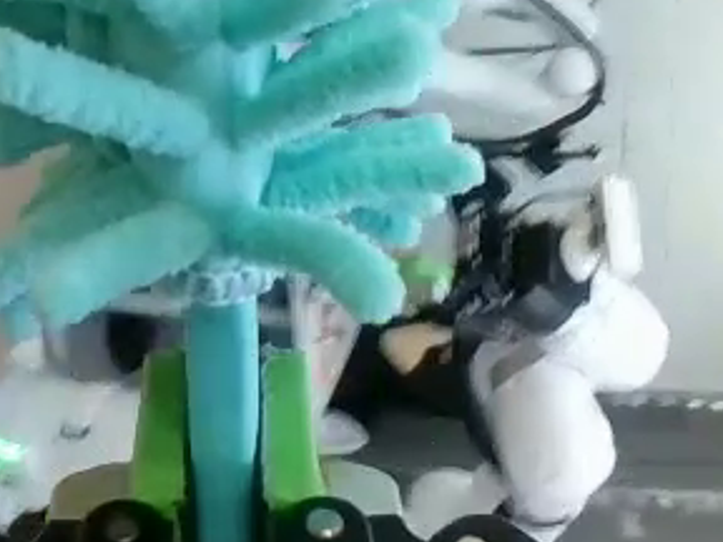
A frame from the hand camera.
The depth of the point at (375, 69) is 0.09 meters.
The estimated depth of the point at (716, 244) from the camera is 4.68 meters.
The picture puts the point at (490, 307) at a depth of 0.75 meters.
